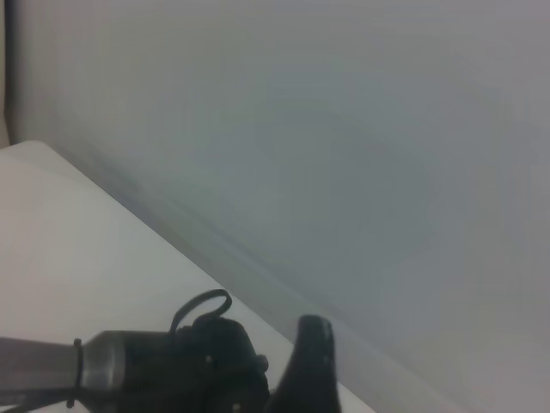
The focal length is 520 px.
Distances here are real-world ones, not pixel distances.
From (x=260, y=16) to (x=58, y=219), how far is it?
48.3cm

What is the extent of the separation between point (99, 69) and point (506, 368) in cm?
78.1

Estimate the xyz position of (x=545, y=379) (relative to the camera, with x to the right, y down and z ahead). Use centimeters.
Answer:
(33.5, 20.5, 64.3)

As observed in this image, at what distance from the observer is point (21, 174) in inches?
36.83

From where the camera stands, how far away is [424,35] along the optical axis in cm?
54.7

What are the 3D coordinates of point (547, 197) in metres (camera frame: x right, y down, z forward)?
(0.286, -0.015, 0.544)

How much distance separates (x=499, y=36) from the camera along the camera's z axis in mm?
506

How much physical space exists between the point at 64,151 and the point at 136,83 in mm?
326

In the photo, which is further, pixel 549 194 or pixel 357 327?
pixel 357 327

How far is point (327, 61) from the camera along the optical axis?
0.629 meters

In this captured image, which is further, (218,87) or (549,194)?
(218,87)

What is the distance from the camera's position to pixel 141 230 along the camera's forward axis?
0.909 meters

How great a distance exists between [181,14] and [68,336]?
47.5 cm

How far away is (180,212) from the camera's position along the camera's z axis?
0.952 m

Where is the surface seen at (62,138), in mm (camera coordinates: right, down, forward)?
(-430, -151, 1087)

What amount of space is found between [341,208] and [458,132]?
19.8cm

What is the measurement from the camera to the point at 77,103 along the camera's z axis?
99.7 centimetres

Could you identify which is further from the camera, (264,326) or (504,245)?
(264,326)

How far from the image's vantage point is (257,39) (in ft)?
2.221

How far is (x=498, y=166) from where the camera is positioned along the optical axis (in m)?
0.560

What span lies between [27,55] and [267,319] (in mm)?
696
